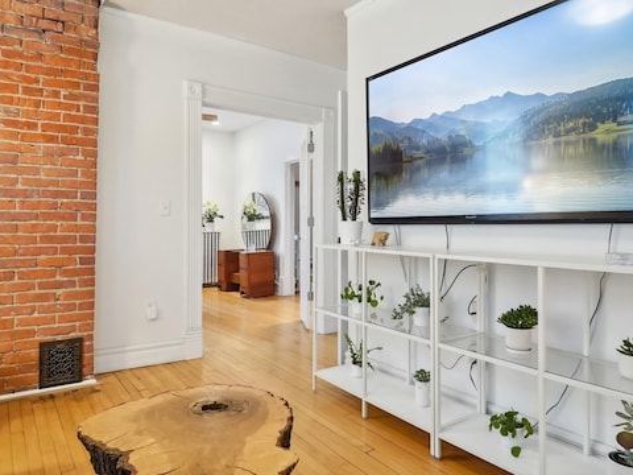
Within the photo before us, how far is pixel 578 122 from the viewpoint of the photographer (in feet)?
5.76

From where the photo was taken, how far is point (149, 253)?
3.34 m

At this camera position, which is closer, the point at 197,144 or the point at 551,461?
the point at 551,461

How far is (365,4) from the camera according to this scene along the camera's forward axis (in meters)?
2.92

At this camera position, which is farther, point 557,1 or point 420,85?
point 420,85

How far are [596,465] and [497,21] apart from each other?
196 centimetres

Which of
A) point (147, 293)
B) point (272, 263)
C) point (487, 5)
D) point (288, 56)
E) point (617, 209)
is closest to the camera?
point (617, 209)

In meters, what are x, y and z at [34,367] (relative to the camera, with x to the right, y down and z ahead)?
(-1.73, 0.80, 2.72)

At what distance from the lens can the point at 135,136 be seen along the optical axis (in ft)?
10.8

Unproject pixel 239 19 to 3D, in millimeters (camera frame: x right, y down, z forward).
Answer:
(-578, -1633, 3312)

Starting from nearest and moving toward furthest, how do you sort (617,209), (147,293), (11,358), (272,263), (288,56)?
(617,209)
(11,358)
(147,293)
(288,56)
(272,263)

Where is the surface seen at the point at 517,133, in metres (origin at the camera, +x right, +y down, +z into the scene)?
(0.90, -0.47, 1.98)

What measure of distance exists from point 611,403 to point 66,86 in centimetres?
338

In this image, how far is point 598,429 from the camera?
1.79 m

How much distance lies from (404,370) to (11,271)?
244 centimetres

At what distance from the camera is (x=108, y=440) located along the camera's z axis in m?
1.28

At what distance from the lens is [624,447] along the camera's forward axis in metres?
1.52

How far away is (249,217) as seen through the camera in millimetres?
7230

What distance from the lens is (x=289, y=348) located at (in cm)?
375

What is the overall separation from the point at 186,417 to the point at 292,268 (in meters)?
5.36

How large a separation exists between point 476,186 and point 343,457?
142cm

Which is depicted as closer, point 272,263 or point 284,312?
point 284,312

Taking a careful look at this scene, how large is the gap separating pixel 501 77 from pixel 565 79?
1.04ft
